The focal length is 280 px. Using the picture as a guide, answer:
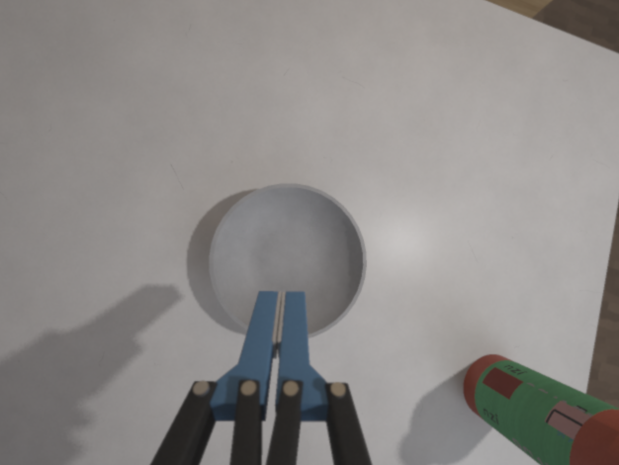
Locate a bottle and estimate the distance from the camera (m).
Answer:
(571, 434), 0.169 m

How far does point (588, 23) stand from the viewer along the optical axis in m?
1.44

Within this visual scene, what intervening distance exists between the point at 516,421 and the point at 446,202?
0.18 meters

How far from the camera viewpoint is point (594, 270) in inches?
11.29

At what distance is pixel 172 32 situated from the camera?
236 millimetres

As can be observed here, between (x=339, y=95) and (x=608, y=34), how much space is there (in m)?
2.10

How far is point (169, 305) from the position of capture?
0.727 ft

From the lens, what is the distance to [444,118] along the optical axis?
270 mm

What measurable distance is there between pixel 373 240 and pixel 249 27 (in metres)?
0.22

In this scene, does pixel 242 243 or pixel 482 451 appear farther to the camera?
pixel 482 451

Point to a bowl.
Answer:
(289, 253)

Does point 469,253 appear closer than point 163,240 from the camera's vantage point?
No

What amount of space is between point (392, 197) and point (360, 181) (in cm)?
3.3

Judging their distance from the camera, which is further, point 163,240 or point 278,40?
point 278,40

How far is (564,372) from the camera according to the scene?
0.900 ft

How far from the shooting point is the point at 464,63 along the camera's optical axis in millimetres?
277

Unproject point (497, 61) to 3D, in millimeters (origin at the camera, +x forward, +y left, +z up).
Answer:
(283, -187, 169)

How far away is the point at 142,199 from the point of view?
0.22m

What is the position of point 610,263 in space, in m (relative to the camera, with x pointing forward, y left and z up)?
(1.374, -1.494, -0.159)
